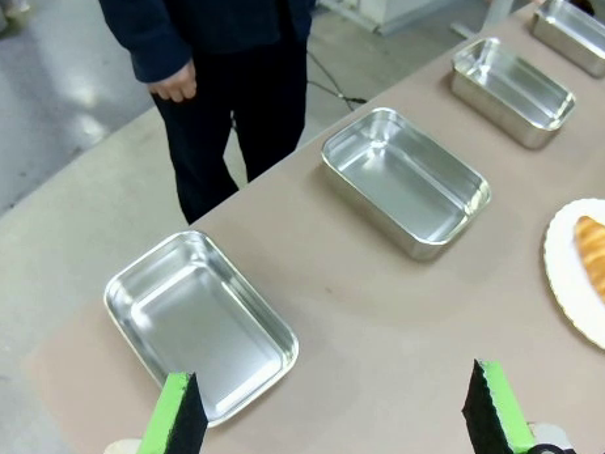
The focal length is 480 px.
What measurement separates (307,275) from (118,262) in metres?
1.202

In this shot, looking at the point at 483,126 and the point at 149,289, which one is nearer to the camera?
the point at 149,289

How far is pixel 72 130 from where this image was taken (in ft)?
6.096

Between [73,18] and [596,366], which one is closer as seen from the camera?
[596,366]

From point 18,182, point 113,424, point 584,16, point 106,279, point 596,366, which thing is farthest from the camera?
point 18,182

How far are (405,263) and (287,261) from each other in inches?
5.28

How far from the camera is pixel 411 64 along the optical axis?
82.31 inches

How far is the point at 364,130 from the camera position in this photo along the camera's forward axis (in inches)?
23.09

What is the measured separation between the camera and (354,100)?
6.416 feet

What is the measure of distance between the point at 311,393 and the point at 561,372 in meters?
0.285

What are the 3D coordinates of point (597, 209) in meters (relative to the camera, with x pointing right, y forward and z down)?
(0.406, 0.568, -0.030)

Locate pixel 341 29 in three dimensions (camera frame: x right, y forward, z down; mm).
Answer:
(192, 2213, -980)

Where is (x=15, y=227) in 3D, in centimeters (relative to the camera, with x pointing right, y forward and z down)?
(-110.5, 160.2, -1.6)

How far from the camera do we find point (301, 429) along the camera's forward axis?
43.3 cm

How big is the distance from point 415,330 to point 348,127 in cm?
25.3

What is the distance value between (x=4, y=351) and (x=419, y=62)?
209.8cm

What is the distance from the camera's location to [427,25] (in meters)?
2.261

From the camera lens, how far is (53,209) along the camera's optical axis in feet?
5.395

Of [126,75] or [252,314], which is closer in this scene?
[252,314]

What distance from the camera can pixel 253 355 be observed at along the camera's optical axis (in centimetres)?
47.0

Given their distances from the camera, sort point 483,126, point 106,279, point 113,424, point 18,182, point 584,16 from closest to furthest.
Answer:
point 113,424 < point 483,126 < point 584,16 < point 106,279 < point 18,182

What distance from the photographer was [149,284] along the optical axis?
484 millimetres

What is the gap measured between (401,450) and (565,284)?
280mm
